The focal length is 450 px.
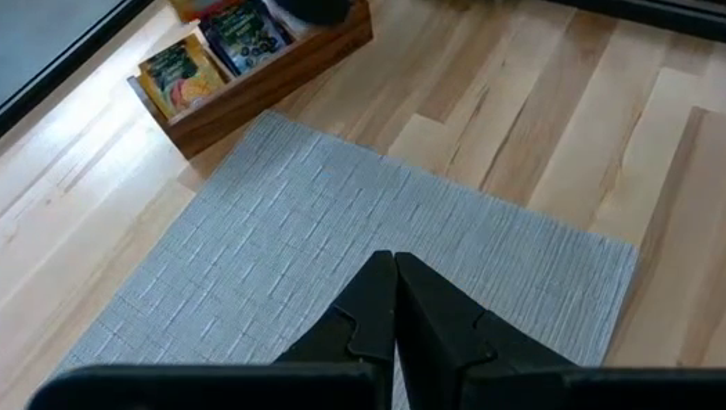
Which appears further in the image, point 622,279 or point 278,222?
point 278,222

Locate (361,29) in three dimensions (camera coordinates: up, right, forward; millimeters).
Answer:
(188, -2, 479)

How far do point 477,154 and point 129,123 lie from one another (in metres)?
0.37

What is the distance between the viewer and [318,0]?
30.9cm

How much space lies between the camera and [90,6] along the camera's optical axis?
2109 millimetres

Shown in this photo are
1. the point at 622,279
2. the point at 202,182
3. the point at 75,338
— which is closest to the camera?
the point at 622,279

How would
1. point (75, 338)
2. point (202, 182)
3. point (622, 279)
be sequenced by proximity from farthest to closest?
point (202, 182), point (75, 338), point (622, 279)

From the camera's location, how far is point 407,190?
400 mm

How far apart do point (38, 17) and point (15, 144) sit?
2179 mm

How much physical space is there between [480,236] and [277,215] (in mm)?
179

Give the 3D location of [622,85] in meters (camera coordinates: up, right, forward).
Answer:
(0.115, 0.249, 0.426)

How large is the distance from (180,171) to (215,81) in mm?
96

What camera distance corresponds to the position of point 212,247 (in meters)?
0.40

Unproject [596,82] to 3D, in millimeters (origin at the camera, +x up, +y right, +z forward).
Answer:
(119, 226, 431)

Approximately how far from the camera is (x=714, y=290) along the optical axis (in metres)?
0.33

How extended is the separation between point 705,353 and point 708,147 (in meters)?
0.18

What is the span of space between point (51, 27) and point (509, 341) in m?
2.64

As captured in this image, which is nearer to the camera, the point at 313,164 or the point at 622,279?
the point at 622,279

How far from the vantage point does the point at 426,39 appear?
489 millimetres

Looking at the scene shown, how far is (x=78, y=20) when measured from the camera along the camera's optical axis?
206.6 centimetres

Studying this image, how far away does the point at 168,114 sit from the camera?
0.42 meters

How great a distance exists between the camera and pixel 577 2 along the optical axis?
48.0cm
